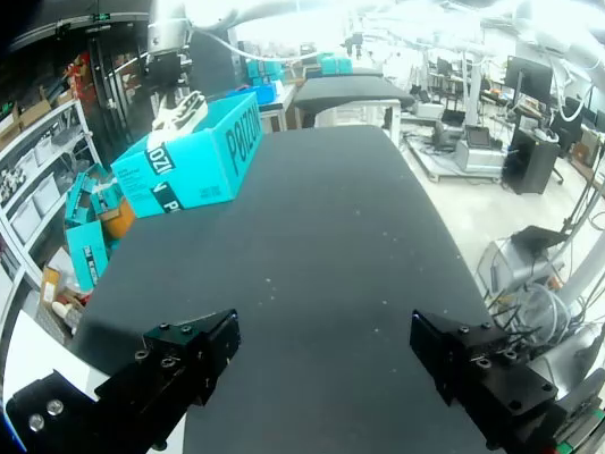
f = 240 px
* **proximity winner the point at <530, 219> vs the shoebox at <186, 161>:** The shoebox at <186, 161>.
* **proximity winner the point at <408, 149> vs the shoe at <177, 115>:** The shoe at <177, 115>.
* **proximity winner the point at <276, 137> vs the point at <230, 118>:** The point at <230, 118>.
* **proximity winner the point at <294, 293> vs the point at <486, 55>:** The point at <294, 293>.
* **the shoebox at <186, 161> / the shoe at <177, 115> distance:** 16cm.
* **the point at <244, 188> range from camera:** 51cm.
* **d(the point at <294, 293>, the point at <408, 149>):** 232cm.
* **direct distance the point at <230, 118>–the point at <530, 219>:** 205cm.
